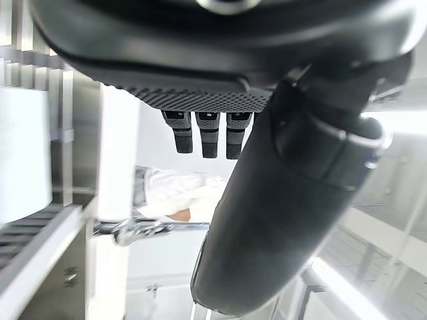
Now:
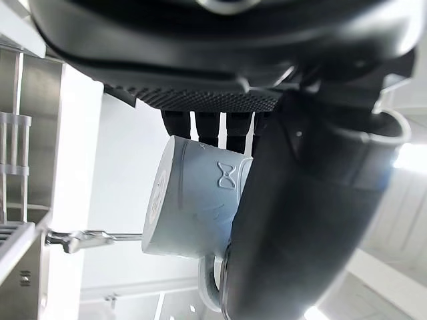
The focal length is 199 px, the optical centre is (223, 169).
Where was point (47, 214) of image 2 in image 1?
[93, 199]
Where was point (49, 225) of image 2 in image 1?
[95, 213]
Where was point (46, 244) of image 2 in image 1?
[92, 235]
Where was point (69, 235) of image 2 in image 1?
[118, 224]
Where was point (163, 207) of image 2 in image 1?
out of view
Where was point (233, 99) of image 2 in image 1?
on the gripper
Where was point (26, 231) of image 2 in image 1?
[69, 216]
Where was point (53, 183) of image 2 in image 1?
[97, 163]
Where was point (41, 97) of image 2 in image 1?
hidden
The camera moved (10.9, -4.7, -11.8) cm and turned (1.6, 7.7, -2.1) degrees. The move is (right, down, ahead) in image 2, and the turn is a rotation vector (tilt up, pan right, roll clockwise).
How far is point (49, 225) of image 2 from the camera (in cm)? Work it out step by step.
Same point in image 1: (95, 213)
Lens distortion: small
Without the rotation = (95, 213) rotated by (-1.6, -7.7, 2.1) degrees = (50, 218)
Disparity in y = 218 − 225 = -7 px, too small to triangulate
Depth ≈ 50.0 cm
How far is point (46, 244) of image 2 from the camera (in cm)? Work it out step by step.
Same point in image 1: (92, 235)
Lens distortion: small
Without the rotation = (92, 235) rotated by (-1.6, -7.7, 2.1) degrees = (45, 243)
Disparity in x = 45 − 46 = -1 px, too small to triangulate
Depth ≈ 48.1 cm
